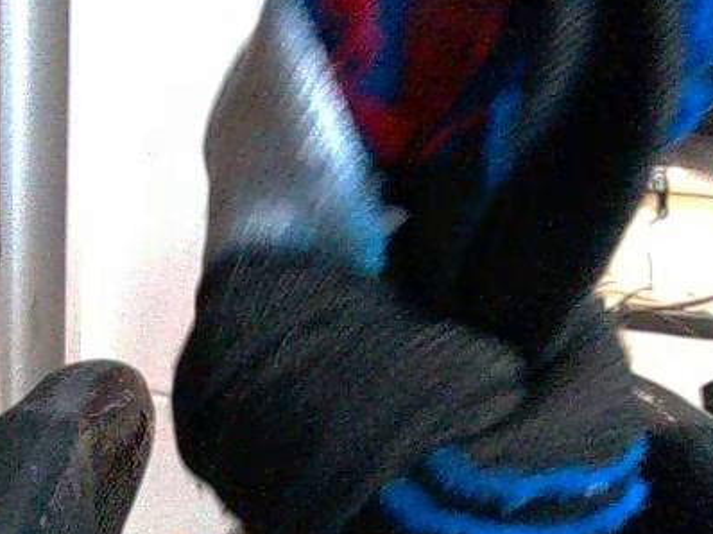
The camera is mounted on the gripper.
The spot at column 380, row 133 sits 0.070 m from the camera.
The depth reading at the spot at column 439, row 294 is 0.067 m.
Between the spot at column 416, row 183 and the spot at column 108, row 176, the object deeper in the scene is the spot at column 108, row 176.
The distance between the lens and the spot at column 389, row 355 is 0.062 m.
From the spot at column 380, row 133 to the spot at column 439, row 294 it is 0.016 m.
